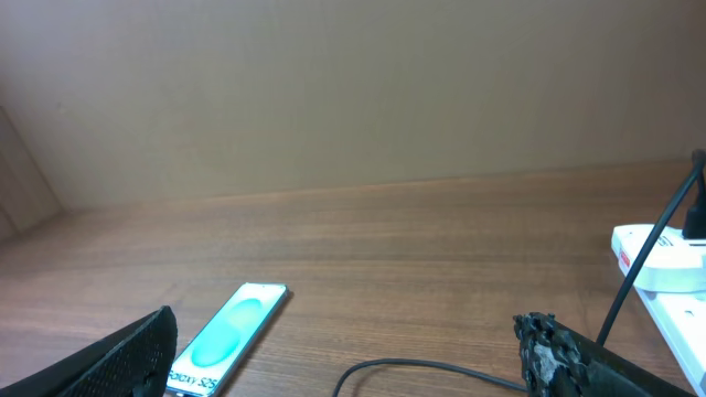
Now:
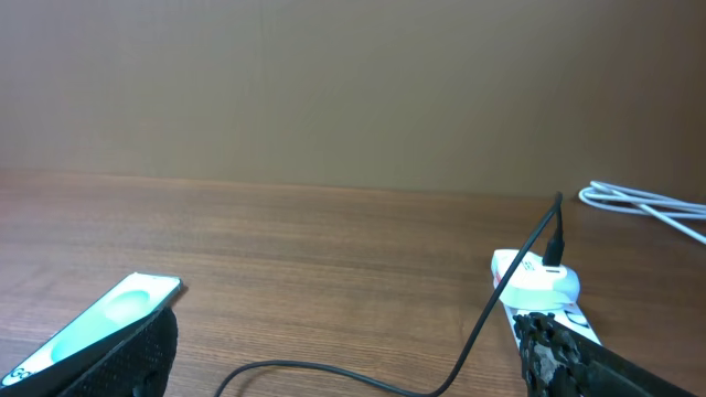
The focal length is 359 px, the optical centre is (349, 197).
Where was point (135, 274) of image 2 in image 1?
[246, 284]
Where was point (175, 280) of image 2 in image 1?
[282, 287]
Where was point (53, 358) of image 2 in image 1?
[194, 362]
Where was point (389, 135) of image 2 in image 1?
[470, 118]
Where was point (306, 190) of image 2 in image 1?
[390, 187]
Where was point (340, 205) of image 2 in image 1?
[427, 198]
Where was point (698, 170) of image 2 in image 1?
out of view
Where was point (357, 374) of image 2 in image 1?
[473, 371]
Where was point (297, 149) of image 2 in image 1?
[376, 148]
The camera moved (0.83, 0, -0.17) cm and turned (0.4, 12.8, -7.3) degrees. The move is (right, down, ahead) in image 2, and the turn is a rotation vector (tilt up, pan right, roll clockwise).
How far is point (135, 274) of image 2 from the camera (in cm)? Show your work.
In image 1: (246, 284)
Lens distortion: small
Without the rotation = (246, 284) rotated by (-0.4, -12.8, 7.3) degrees = (139, 275)
Parallax in x = 139 − 135 = 4 px, too small to triangulate
Depth by eye ≈ 40.3 cm
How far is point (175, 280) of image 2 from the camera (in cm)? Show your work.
In image 1: (282, 287)
Lens distortion: small
Without the rotation = (282, 287) rotated by (-0.4, -12.8, 7.3) degrees = (182, 281)
Parallax in x = 182 − 175 = 7 px, too small to triangulate
Depth by eye ≈ 39.0 cm
